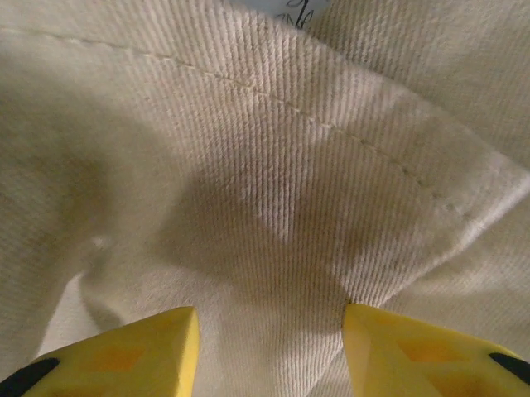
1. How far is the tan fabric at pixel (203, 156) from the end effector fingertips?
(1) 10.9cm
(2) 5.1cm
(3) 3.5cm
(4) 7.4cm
2
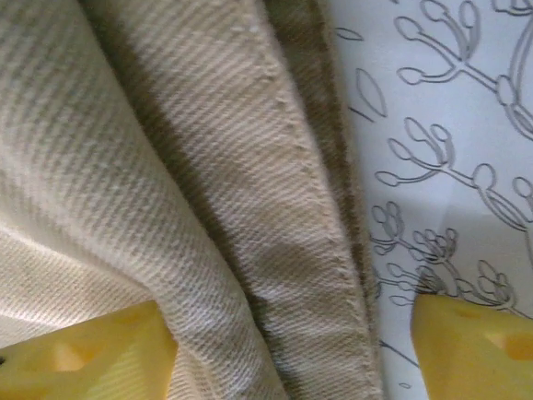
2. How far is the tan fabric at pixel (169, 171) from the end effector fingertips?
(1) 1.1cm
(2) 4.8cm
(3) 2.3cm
2
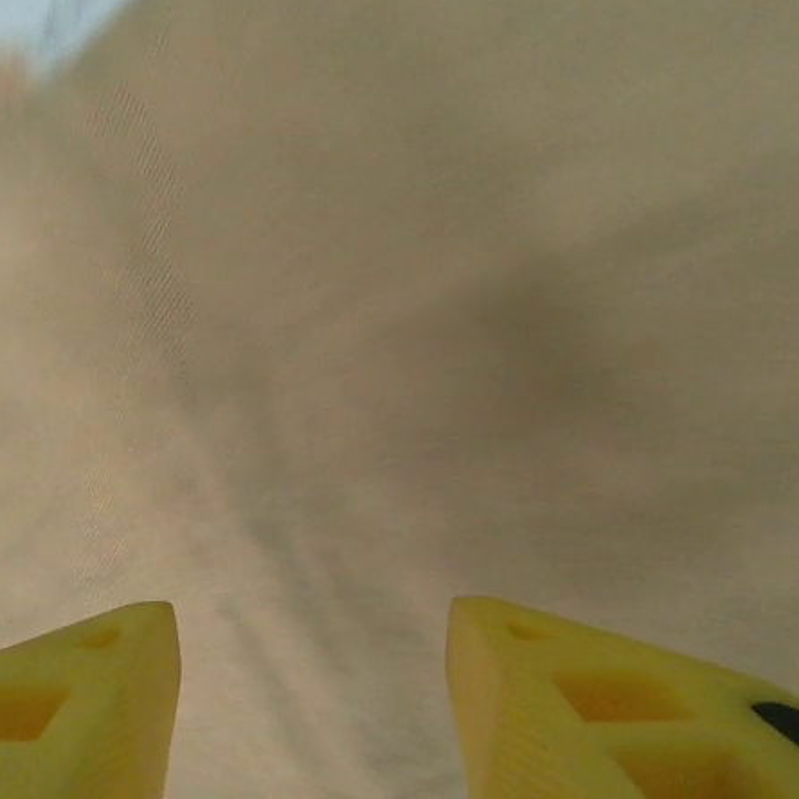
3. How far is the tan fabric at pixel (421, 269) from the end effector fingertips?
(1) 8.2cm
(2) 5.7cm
1
